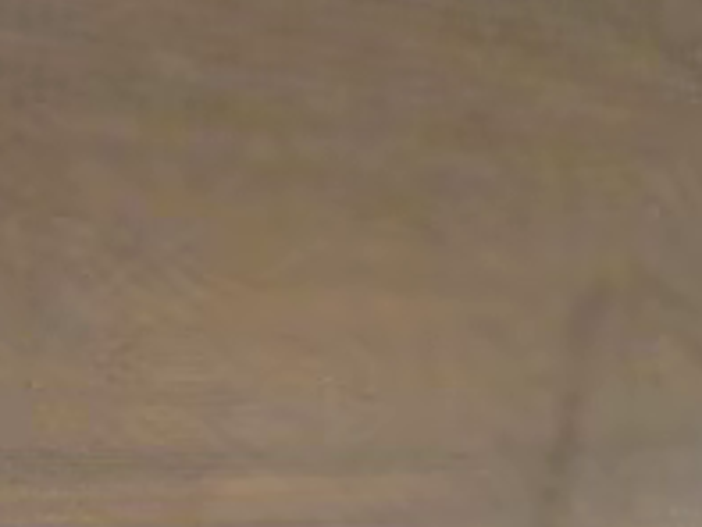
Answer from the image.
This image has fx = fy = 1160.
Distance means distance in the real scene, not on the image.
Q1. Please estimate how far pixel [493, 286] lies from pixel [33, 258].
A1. About 15.6 centimetres

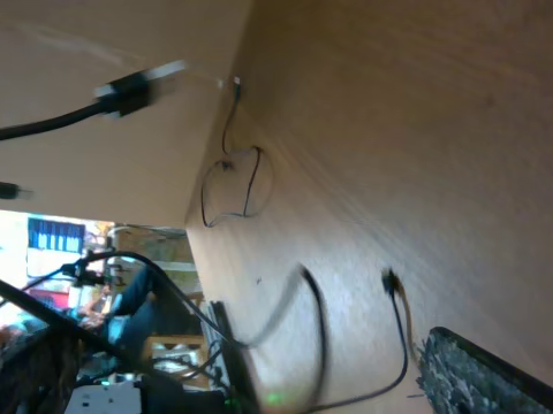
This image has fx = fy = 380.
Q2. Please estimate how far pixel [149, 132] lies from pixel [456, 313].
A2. About 74.1 centimetres

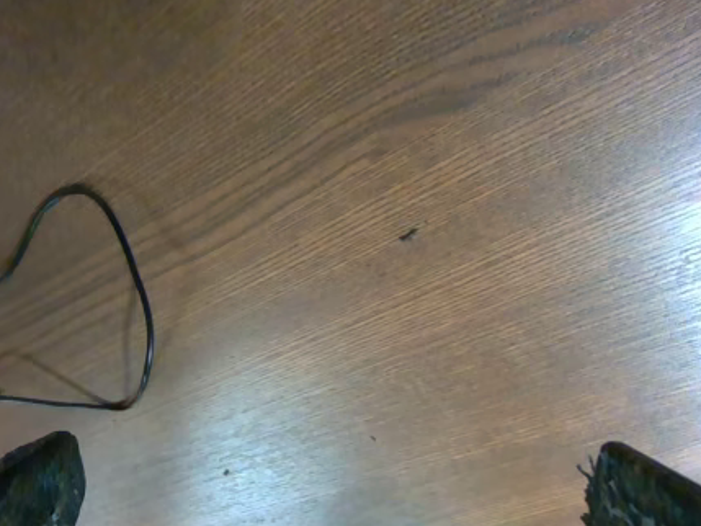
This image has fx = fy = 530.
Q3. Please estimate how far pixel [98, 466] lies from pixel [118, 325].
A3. About 13.5 centimetres

